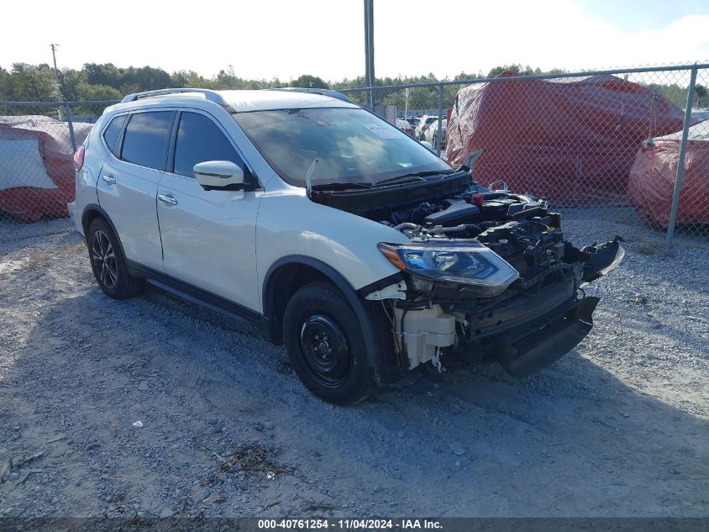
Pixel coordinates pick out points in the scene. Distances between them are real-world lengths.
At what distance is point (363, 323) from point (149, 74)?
6463 cm

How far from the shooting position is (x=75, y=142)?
1095cm

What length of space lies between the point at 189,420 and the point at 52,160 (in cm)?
845

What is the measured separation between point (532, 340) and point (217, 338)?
2.76m

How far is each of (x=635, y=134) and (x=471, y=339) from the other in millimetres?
8264

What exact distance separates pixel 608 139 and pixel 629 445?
25.5 feet

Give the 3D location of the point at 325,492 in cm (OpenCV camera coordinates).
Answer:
(-16, 121, 310)

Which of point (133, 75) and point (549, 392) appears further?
point (133, 75)

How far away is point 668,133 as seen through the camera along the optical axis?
9980mm

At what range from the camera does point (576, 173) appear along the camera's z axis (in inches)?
395

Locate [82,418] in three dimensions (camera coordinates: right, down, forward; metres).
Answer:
(-1.83, 1.02, 3.88)

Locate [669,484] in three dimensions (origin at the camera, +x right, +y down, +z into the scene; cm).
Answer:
(167, 116, 306)

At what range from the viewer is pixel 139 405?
403cm

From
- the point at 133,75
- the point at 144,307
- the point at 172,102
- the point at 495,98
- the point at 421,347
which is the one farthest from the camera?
the point at 133,75

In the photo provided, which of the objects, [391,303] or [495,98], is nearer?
[391,303]

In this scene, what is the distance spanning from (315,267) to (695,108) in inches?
394

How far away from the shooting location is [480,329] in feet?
10.9

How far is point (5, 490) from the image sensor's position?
316cm

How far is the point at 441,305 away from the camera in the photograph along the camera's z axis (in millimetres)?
3235

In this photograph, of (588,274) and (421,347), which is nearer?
(421,347)

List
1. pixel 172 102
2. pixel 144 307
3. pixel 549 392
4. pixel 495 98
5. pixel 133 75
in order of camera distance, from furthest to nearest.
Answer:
1. pixel 133 75
2. pixel 495 98
3. pixel 144 307
4. pixel 172 102
5. pixel 549 392

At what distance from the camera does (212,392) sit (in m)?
4.19

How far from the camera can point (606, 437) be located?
11.5 feet
